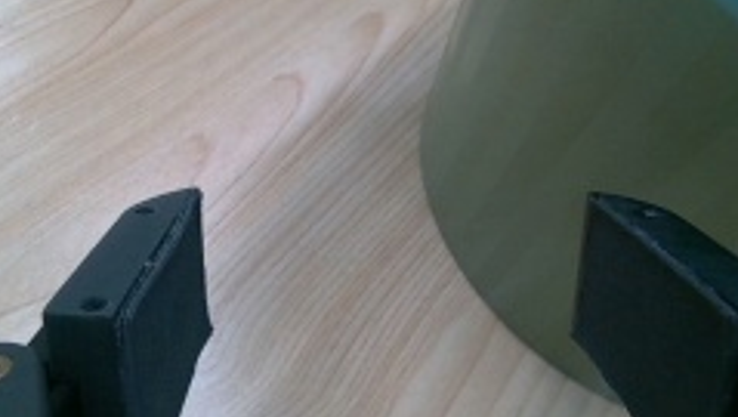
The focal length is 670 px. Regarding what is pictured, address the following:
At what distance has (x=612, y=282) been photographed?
3.70 inches

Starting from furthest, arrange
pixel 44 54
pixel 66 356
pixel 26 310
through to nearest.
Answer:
pixel 44 54 > pixel 26 310 > pixel 66 356

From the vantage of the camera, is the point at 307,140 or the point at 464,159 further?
the point at 307,140

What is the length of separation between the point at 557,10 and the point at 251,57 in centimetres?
11.9

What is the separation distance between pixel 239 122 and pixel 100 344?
154 mm

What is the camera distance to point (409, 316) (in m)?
0.193

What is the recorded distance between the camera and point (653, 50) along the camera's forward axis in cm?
12.8

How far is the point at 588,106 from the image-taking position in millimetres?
140

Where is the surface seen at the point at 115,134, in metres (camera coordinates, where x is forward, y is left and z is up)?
(0.199, 0.077, 0.022)

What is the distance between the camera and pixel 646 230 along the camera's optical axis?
0.292ft

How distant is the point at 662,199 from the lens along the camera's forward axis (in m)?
0.130

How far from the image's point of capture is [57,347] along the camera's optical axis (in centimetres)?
6.6

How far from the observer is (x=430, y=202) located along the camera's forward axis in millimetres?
213

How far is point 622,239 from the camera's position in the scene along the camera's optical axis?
0.302 feet

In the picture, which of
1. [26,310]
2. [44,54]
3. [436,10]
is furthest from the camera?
[436,10]

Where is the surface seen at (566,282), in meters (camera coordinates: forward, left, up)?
(0.174, -0.050, -0.019)

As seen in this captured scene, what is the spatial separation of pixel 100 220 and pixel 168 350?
115mm

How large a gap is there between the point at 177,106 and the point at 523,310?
122mm

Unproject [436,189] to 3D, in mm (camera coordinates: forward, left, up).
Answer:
(210, -21, 6)

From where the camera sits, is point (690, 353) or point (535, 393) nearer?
point (690, 353)

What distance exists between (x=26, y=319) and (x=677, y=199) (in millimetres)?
151

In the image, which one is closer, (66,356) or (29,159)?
(66,356)
